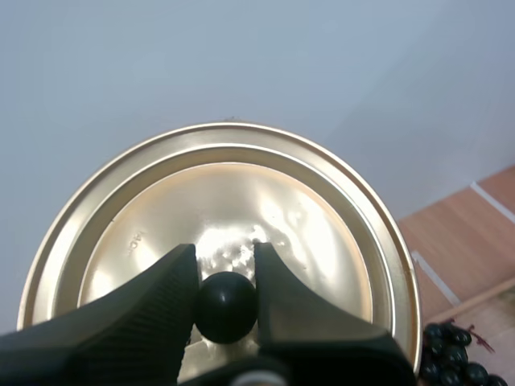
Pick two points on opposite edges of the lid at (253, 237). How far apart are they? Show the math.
True size ~ 15.6 cm
Opposite edges: (57, 217), (409, 254)
Size in the image = sqrt((409 - 57)**2 + (254 - 217)**2) = 354 px
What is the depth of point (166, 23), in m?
0.182
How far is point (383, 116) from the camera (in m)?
0.322
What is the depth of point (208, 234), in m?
0.149
